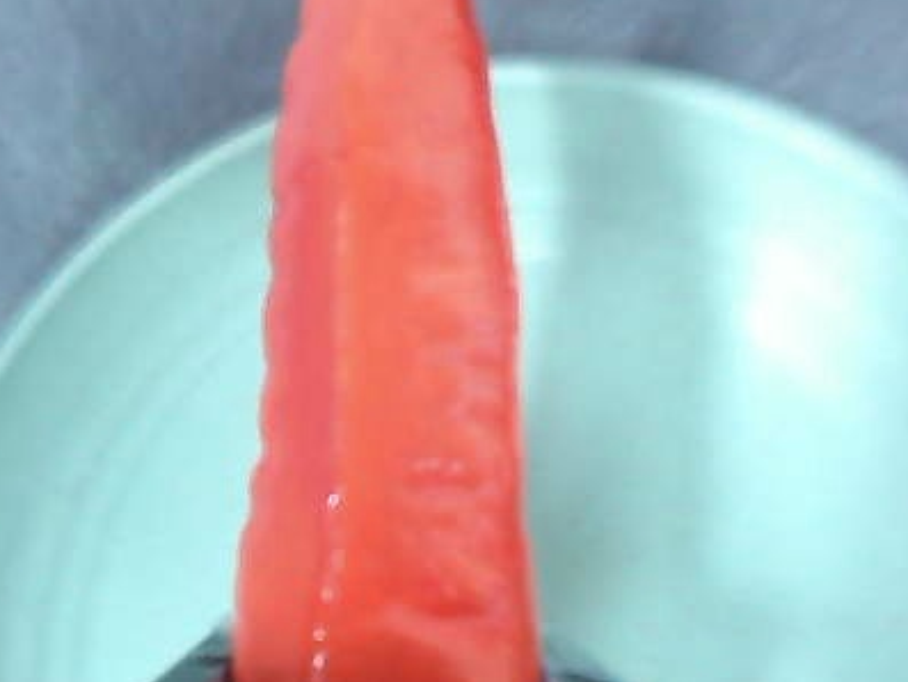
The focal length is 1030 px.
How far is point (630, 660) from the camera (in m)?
0.176
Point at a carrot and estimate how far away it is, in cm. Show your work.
Pixel: (378, 415)
Endpoints: (259, 457), (520, 457)
Span in the image = 520 - 259 = 261 px
True span ≈ 2.8 cm
Distance = focal length × true span / span in the image = 1030 × 2.8 / 261 = 11.0 cm
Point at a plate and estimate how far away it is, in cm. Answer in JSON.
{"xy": [778, 435], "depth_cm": 18.1}
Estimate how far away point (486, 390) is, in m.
0.107
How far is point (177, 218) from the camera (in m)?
0.222
